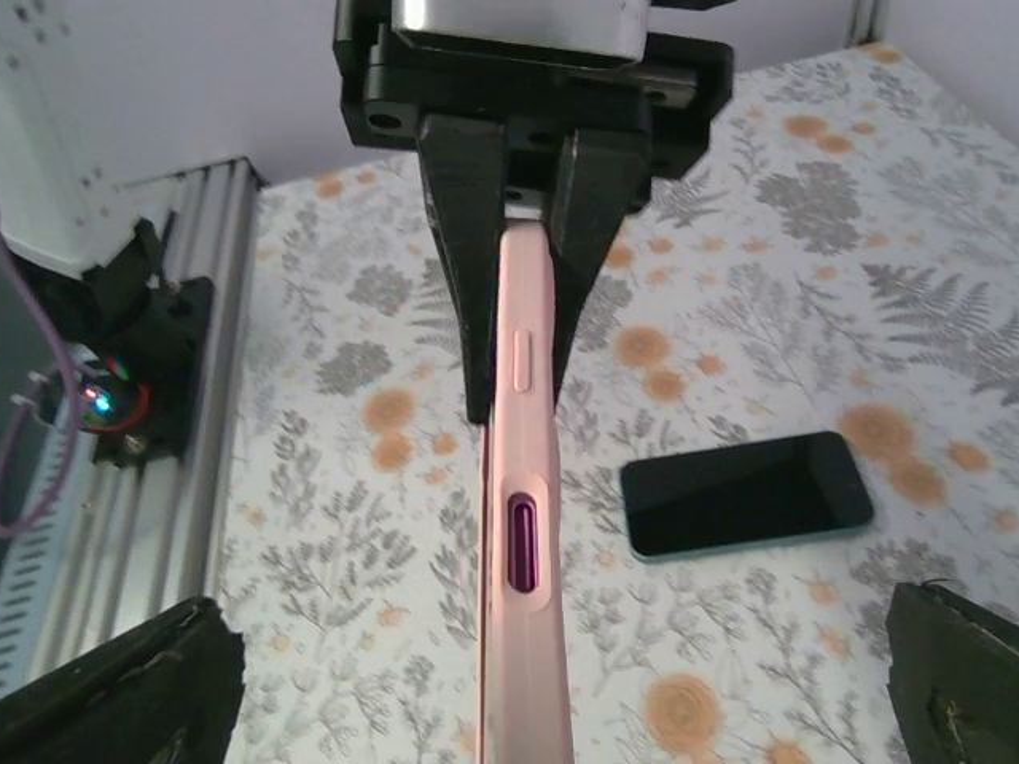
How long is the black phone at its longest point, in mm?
145
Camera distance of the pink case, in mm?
109
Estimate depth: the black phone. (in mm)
420
